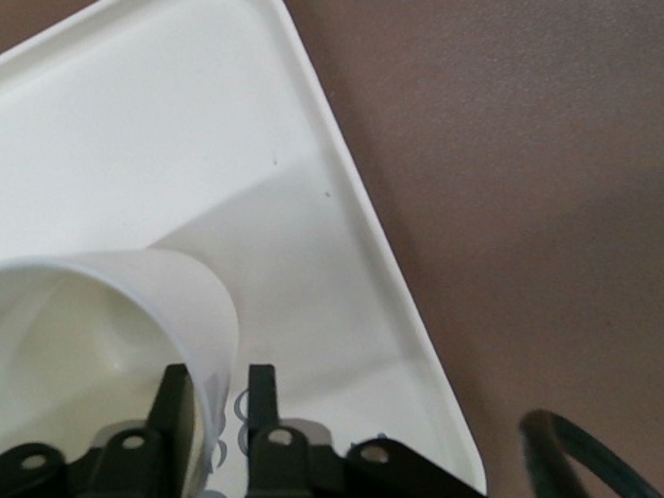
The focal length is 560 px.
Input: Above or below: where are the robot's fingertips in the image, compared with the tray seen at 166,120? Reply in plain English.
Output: In the image, the robot's fingertips are below the tray seen at 166,120.
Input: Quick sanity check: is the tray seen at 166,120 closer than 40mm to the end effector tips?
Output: No
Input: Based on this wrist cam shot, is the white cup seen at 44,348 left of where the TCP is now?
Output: Yes
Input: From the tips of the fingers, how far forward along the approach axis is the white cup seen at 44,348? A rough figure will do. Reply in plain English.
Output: The forward distance from the fingertips along the gripper's pointing direction to the white cup seen at 44,348 is 2cm.
